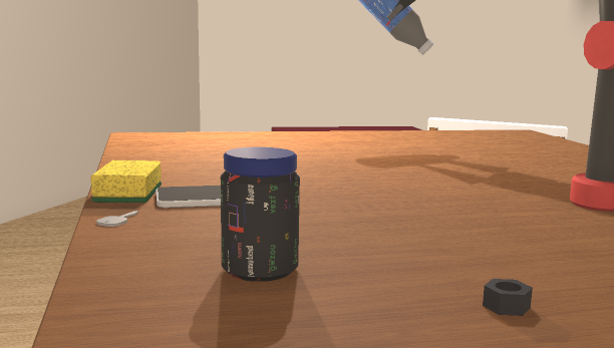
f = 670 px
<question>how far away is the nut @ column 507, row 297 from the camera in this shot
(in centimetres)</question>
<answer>Around 48.8 centimeters</answer>
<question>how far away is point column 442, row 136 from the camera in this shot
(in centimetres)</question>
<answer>Around 139.9 centimeters</answer>
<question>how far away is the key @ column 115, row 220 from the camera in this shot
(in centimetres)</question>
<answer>Around 71.7 centimeters</answer>
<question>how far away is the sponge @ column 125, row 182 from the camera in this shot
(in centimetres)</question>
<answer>Around 79.7 centimeters</answer>
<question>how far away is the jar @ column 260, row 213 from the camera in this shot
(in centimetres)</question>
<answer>Around 53.6 centimeters</answer>
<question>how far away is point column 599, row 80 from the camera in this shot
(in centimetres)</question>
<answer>Around 80.3 centimeters</answer>
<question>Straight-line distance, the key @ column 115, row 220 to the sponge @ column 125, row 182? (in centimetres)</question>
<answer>Around 9.0 centimeters</answer>
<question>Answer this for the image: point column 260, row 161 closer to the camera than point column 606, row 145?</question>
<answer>Yes</answer>
